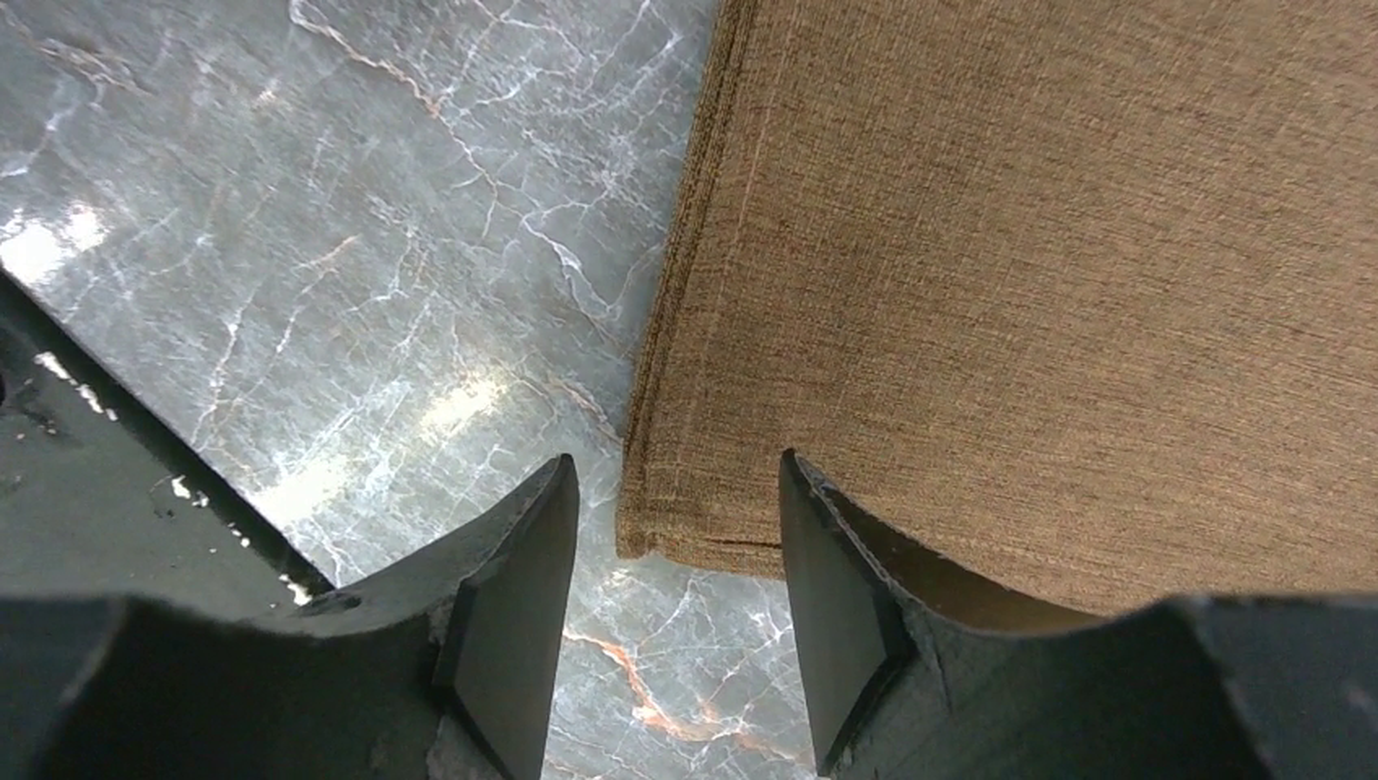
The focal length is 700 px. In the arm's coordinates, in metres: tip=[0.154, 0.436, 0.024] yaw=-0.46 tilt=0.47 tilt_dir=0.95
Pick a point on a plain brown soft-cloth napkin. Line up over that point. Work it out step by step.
Plain brown soft-cloth napkin: pixel (1021, 283)
Going straight down, the gripper lands at: (674, 444)
Offset right in the picture ≈ 0.074 m
Offset up in the picture ≈ 0.037 m
Picture right, in the arm's axes = (cos(yaw), sin(yaw)) = (cos(-0.46), sin(-0.46)) = (0.896, -0.444)
Picture up, in the arm's axes = (-sin(yaw), cos(yaw)) = (0.444, 0.896)
Move = offset right × picture right + offset up × picture up = 0.074 × (0.896, -0.444) + 0.037 × (0.444, 0.896) = (0.083, 0.000) m
Goal = tip + move = (0.154, 0.436) + (0.083, 0.000) = (0.237, 0.436) m
Distance to move = √(0.083² + 0.000²) = 0.083 m
Lined up before the move (within 0.02 m)? 0.083 ≥ 0.02, so no
